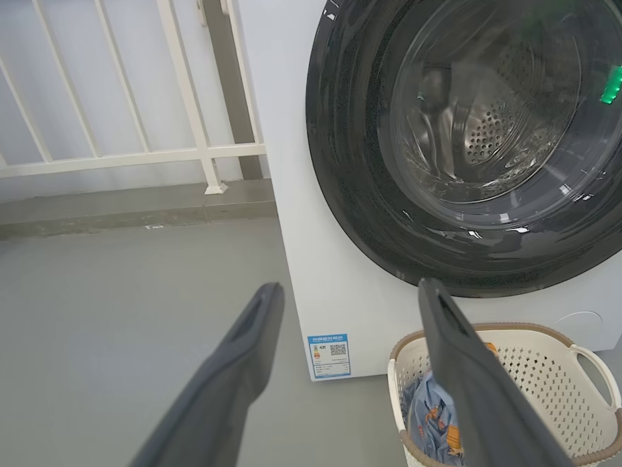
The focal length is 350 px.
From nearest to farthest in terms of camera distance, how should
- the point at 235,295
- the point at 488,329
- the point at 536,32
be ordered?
1. the point at 536,32
2. the point at 488,329
3. the point at 235,295

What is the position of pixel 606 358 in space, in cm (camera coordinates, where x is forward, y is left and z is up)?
(58.6, -55.8, -24.0)

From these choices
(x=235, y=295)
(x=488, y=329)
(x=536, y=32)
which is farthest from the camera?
(x=235, y=295)

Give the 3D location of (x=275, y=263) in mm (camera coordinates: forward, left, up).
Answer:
(980, 95, -85)

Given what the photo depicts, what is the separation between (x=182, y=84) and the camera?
1.070m

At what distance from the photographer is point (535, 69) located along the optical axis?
1.308ft

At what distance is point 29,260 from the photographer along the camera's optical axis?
1190 millimetres

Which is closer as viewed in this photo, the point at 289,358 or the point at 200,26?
the point at 289,358

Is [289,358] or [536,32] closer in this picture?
[536,32]

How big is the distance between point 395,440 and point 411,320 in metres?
0.184

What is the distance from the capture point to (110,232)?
1286mm

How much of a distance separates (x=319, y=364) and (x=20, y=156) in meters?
1.263

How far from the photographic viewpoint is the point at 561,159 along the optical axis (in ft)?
1.458

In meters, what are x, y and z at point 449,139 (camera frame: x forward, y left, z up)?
(0.456, -0.188, 0.128)

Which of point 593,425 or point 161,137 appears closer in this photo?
point 593,425

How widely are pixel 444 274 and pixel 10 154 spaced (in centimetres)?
144.2

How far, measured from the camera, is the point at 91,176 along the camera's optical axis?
1.353 meters

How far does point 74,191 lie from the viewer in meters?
1.389

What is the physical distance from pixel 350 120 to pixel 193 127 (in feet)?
2.894

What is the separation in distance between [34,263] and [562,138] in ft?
4.642

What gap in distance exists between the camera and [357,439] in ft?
1.786

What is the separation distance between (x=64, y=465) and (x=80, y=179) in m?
1.048

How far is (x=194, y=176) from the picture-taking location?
1342 millimetres
